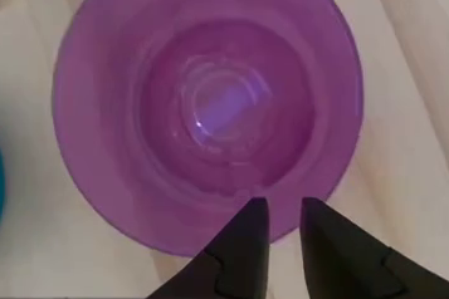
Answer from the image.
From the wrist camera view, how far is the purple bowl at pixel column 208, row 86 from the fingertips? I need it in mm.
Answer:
103
